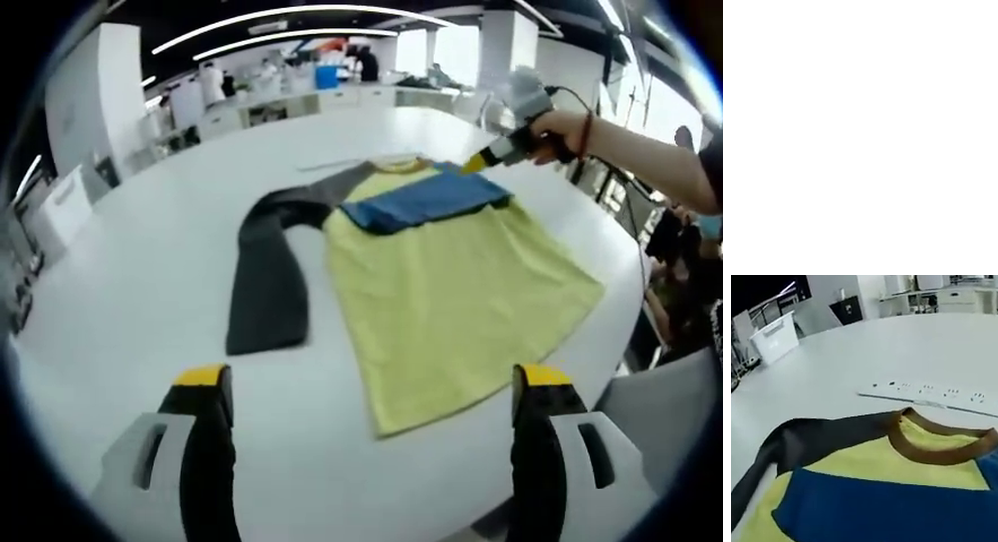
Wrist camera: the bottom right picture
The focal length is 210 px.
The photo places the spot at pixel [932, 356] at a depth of 16.8 in.
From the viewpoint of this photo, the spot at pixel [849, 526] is 7.0 in away.
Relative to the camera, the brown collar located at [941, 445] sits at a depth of 8.5 in.
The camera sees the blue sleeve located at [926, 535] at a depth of 5.6 in.
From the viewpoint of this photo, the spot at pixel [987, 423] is 8.7 in away.
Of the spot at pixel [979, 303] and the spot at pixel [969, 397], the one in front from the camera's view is the spot at pixel [969, 397].
